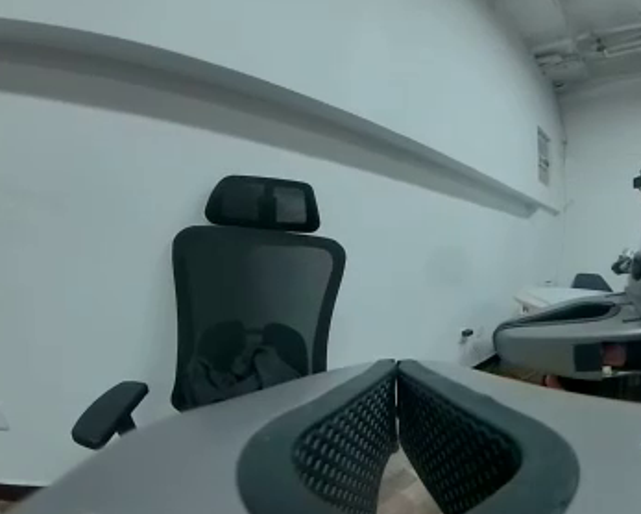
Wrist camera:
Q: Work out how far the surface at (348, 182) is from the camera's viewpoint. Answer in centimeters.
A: 112
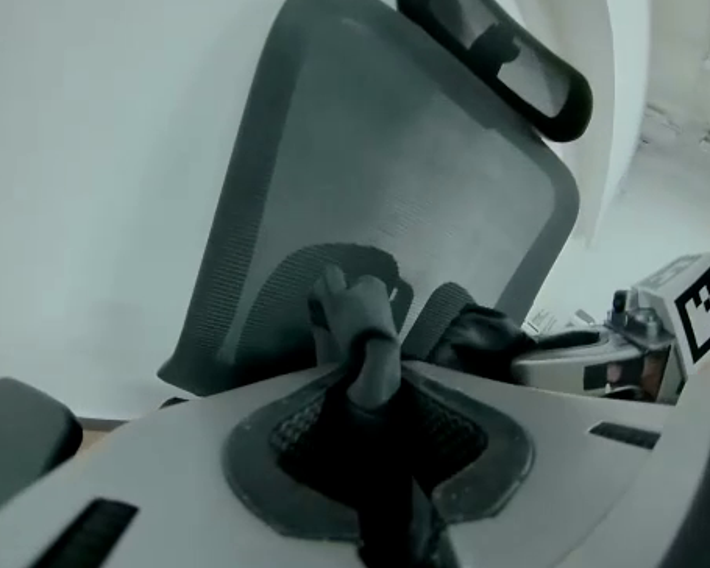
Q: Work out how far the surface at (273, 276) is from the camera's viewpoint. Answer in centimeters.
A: 22
